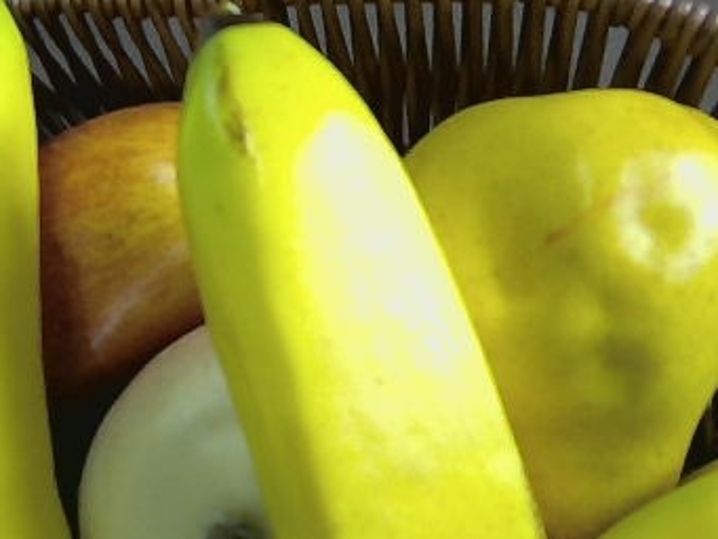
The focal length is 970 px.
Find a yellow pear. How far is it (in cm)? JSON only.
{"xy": [601, 268], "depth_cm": 15.1}
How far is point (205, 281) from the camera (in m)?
0.142
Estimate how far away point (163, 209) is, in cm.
19.8
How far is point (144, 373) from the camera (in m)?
0.190
